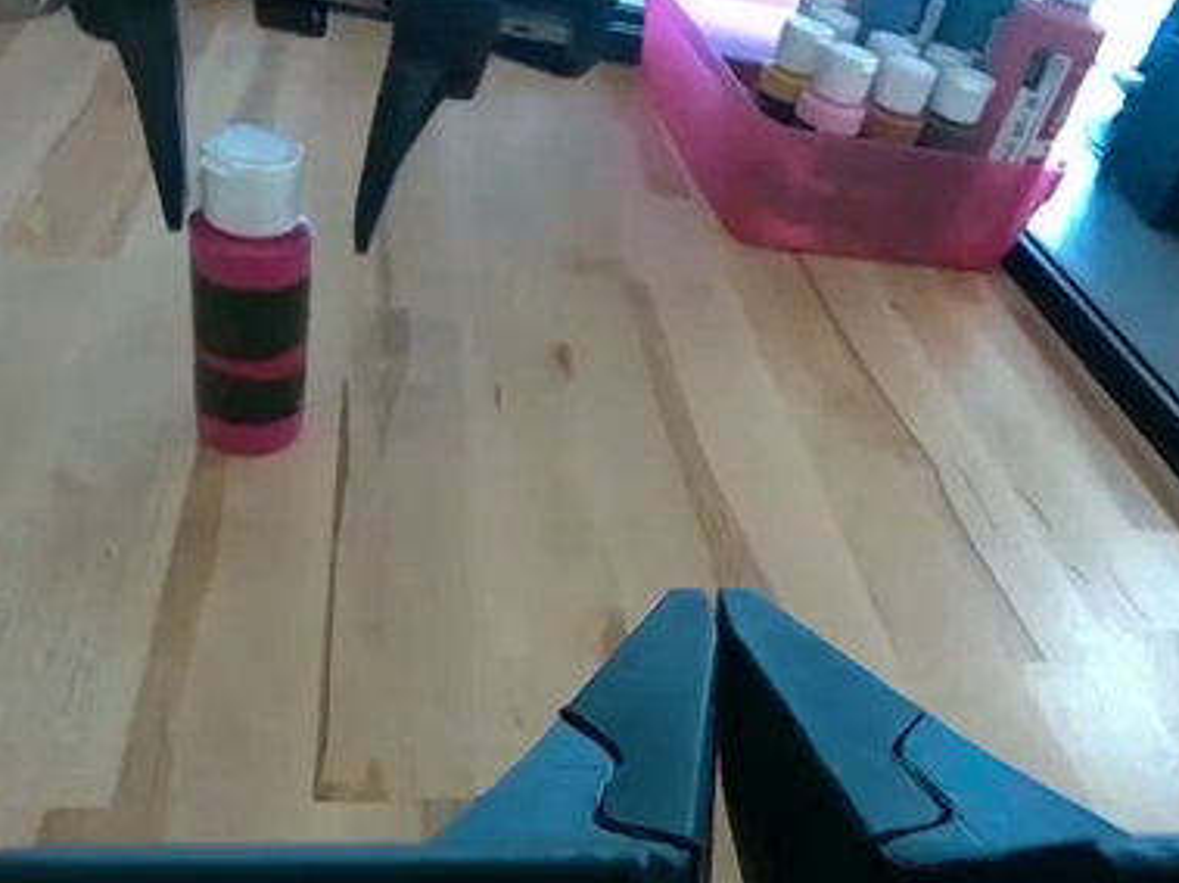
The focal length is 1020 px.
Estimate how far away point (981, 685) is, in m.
0.323
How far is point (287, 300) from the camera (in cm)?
29.3
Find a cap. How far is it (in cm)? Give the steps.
Location: (247, 160)
Opposite edges: (251, 125), (251, 237)
Span in pixels = 237 − 125 = 112 px
Physical span ≈ 3.1 cm
Distance from the camera = focal length × physical span ÷ span in pixels = 1020 × 3.1 ÷ 112 = 28.2 cm
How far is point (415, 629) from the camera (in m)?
0.288
